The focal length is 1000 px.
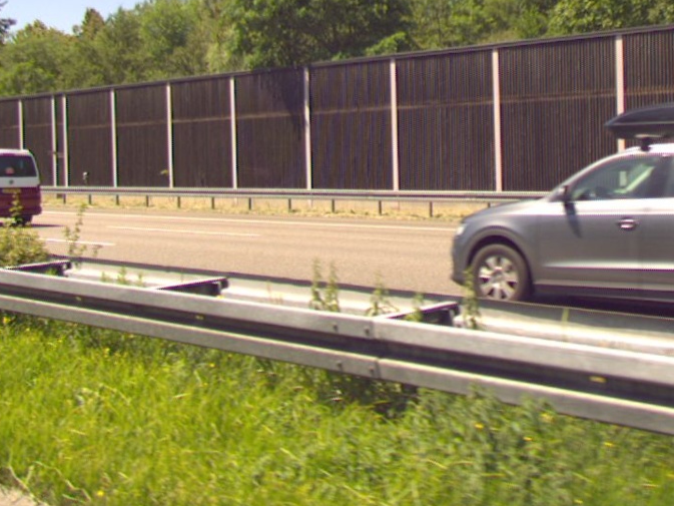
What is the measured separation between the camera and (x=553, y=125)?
2731cm

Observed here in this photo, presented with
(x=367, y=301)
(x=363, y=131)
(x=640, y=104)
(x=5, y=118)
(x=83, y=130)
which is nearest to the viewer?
(x=367, y=301)

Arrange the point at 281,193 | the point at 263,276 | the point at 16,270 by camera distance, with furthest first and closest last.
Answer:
the point at 281,193
the point at 263,276
the point at 16,270

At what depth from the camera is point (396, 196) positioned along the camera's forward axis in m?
28.7

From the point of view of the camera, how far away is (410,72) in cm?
3076

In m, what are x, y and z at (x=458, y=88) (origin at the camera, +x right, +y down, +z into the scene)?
(3.62, -4.77, 29.39)

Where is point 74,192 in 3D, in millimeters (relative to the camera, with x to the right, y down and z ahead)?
(-6090, -1390, 23621)

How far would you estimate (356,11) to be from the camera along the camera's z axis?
3662 centimetres

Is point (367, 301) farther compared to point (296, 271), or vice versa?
point (296, 271)

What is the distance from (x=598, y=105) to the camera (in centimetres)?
2621

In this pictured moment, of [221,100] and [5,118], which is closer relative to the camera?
[221,100]

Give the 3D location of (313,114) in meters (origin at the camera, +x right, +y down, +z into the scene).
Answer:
(-0.78, -4.60, 33.90)

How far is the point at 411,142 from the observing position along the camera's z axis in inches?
1219

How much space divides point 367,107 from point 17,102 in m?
22.9

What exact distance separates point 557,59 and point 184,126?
56.1 ft

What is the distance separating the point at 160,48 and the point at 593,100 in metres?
49.0

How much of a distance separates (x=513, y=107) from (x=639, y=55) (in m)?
4.11

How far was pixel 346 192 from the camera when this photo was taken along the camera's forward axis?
33.1 m

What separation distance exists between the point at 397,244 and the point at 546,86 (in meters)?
9.83

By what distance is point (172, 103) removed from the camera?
39.5 metres

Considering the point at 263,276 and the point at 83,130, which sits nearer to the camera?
the point at 263,276

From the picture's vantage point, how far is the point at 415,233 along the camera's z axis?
23.2m

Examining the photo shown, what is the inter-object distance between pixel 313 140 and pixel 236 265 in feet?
63.0
